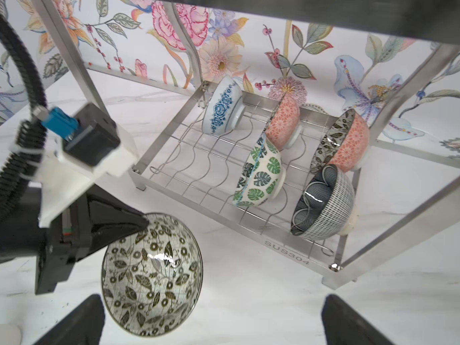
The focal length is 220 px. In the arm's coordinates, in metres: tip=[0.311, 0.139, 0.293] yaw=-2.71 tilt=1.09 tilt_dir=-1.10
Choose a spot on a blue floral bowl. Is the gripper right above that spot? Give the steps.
Blue floral bowl: at (224, 109)
Spot straight below the gripper: (222, 335)
Error right in the image ≈ 0.018 m
Error up in the image ≈ 0.325 m
Image right, in the arm's axes = (cos(yaw), sin(yaw)) = (cos(-2.71), sin(-2.71)) = (-0.908, -0.418)
Image up, in the arm's axes = (-sin(yaw), cos(yaw)) = (0.418, -0.908)
Move = error right × image right + error up × image up = 0.018 × (-0.908, -0.418) + 0.325 × (0.418, -0.908) = (0.120, -0.303) m
Goal = tip + move = (0.311, 0.139) + (0.120, -0.303) = (0.431, -0.164) m
Distance to move = √(0.120² + (-0.303)²) = 0.326 m
Lined up (within 0.02 m)? 0.326 ≥ 0.02, so no
